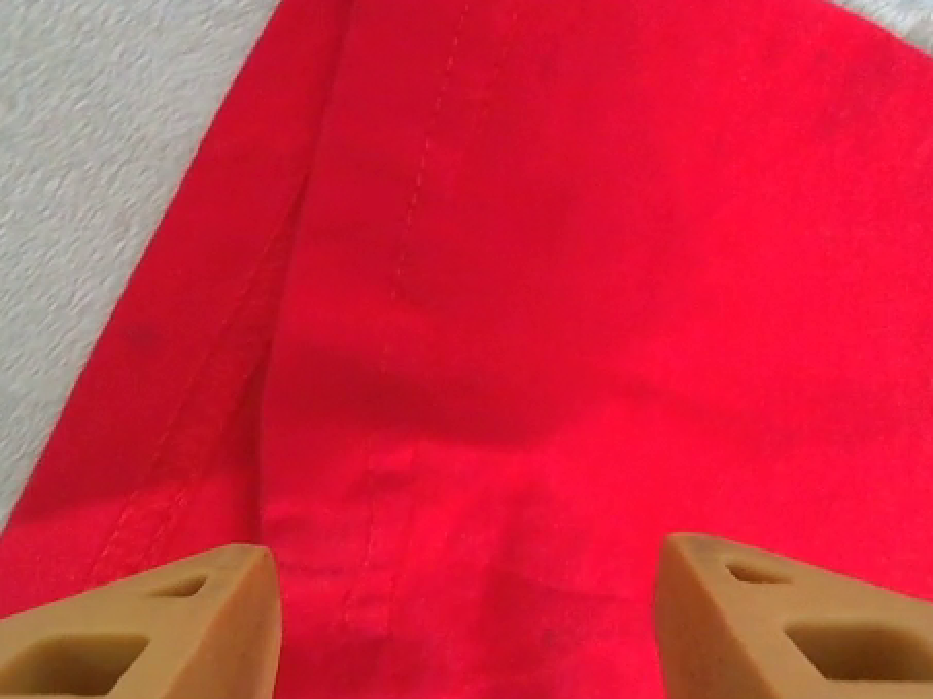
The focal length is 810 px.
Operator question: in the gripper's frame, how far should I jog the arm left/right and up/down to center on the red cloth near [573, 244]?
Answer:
1.7 cm to the right, then 2.5 cm up
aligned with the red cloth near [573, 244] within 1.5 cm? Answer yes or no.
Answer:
no
